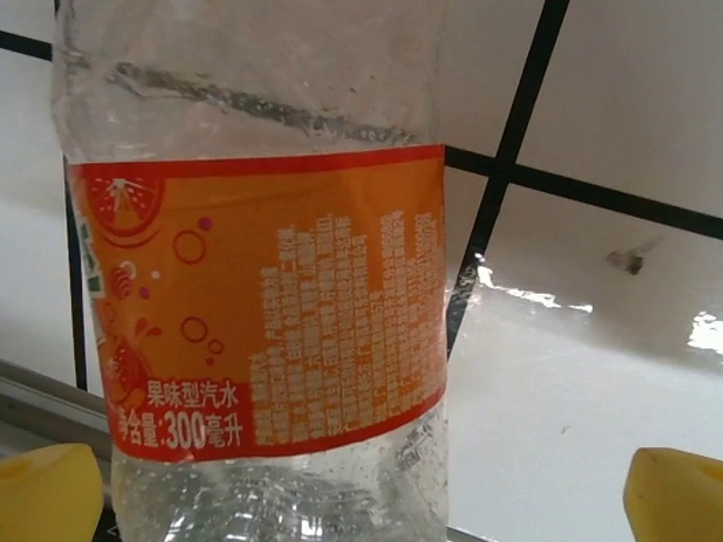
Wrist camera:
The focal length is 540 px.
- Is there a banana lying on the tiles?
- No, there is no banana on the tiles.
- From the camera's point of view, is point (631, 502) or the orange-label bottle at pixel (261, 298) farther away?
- point (631, 502)
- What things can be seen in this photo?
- A clear bottle with an orange and red label, white tiles with dark grout lines, a grey strip at the left, and two yellow gripper tips.
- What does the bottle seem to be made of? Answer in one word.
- Plastic
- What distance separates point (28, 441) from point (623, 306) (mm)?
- 190 millimetres
